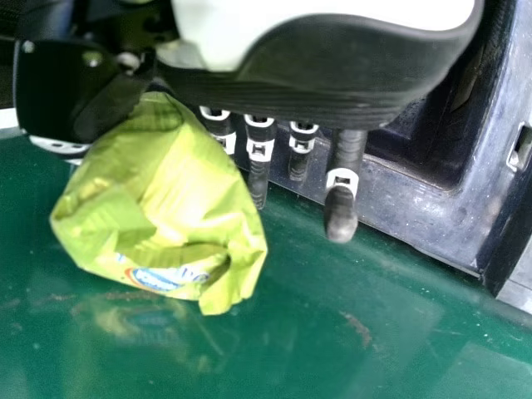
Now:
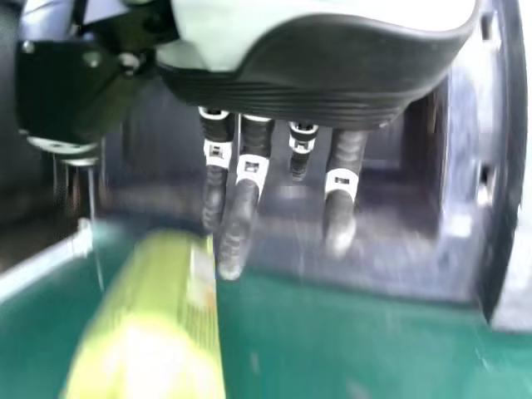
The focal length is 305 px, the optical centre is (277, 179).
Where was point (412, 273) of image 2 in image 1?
[422, 221]
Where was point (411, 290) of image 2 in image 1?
[414, 240]
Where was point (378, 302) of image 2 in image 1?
[377, 244]
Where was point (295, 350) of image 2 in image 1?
[282, 262]
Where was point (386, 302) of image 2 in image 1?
[385, 246]
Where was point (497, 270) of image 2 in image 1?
[513, 240]
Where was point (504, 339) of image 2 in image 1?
[502, 319]
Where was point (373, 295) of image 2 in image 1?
[373, 235]
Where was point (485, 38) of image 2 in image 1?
out of view
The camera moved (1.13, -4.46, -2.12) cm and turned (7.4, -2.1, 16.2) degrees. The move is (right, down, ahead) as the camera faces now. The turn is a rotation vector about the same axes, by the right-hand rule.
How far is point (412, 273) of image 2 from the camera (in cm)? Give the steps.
In image 1: (422, 221)
Lens distortion: too large to triangulate
Depth ≈ 19.7 cm
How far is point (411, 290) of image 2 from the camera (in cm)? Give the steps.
In image 1: (414, 240)
Lens distortion: too large to triangulate
Depth ≈ 19.8 cm
